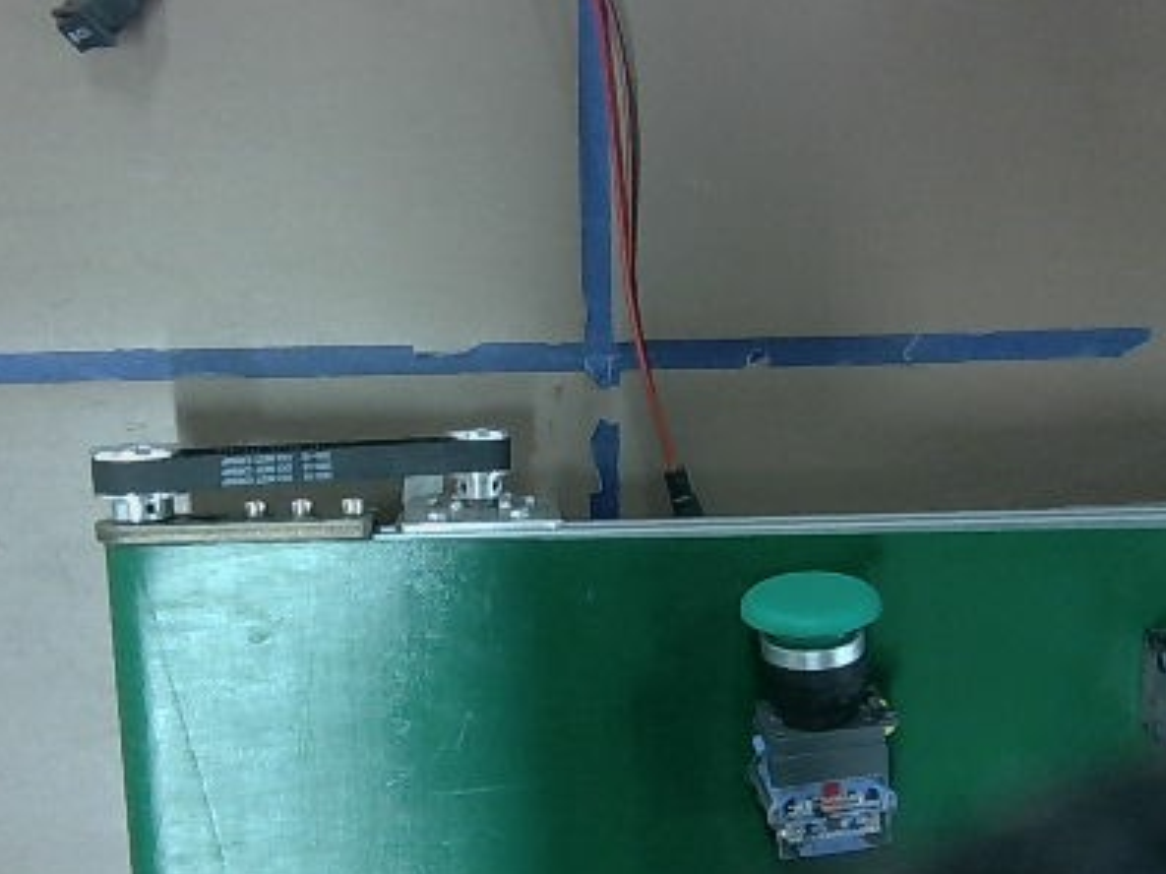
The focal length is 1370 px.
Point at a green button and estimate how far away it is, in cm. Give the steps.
Pixel: (795, 609)
Edge pixels: (742, 606), (881, 606)
Apparent span = 881 − 742 = 139 px
Physical span ≈ 4.0 cm
Distance = focal length × physical span ÷ apparent span = 1370 × 4.0 ÷ 139 = 39.4 cm
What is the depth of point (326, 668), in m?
0.408
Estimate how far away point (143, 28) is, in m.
0.440
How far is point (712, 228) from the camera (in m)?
0.455
